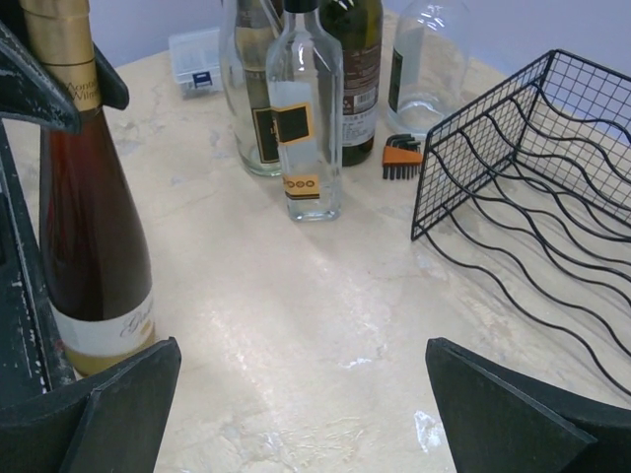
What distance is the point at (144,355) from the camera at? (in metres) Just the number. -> 0.116
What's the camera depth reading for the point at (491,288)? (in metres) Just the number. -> 0.438
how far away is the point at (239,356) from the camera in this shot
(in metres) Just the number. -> 0.406
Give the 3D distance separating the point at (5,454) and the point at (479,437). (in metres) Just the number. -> 0.096
